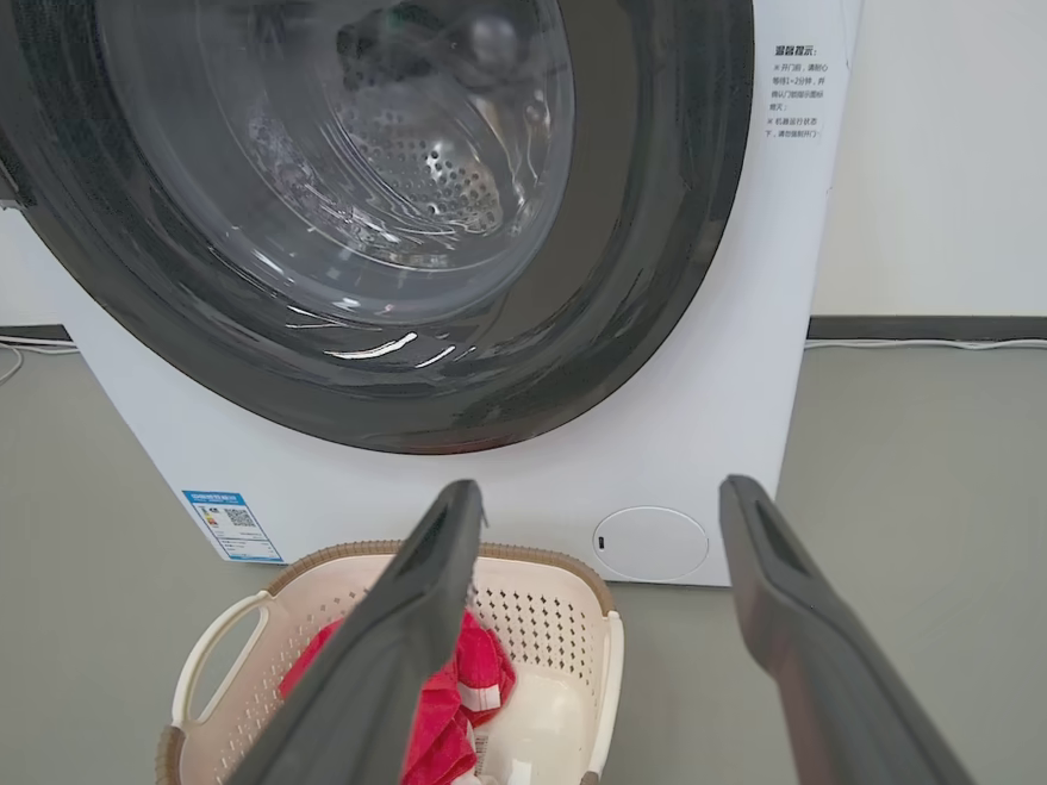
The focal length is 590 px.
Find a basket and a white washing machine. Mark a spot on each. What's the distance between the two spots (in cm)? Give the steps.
Basket: pixel (540, 602), depth ≈ 52.8 cm
White washing machine: pixel (418, 197), depth ≈ 46.0 cm
Difference across the image ≈ 34.7 cm
Depth difference = 52.8 - 46.0 = 6.8 cm
Distance = √(difference across the image² + depth difference²) = √(34.7² + 6.8²) = 35.4 cm
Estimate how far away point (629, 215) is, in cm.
38.7
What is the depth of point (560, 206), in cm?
39.9
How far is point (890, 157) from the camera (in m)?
0.84
